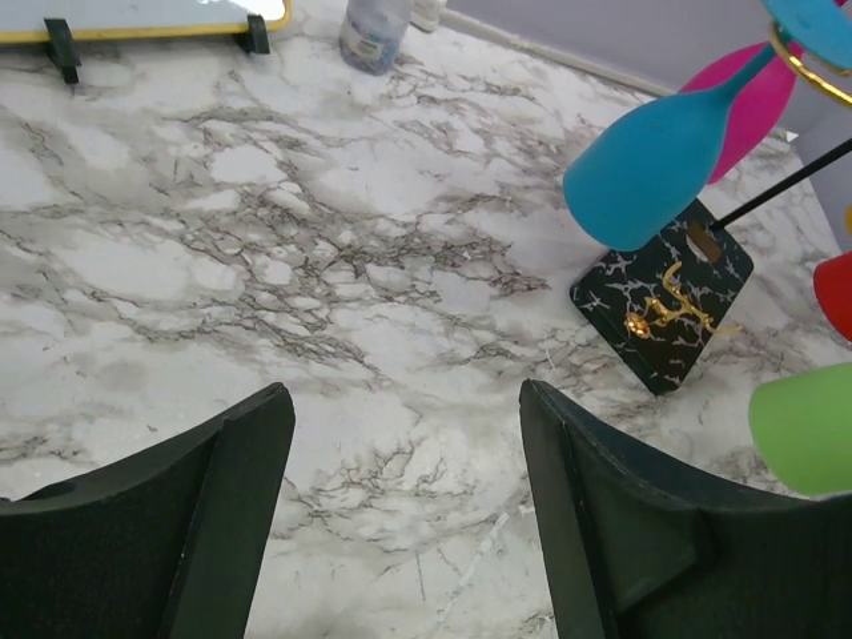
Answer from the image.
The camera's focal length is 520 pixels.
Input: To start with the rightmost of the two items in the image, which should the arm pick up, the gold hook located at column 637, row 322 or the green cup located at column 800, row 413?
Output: The green cup.
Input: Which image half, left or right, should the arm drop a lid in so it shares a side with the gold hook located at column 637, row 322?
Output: Right.
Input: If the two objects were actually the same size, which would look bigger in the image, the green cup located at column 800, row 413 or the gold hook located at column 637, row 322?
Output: The green cup.
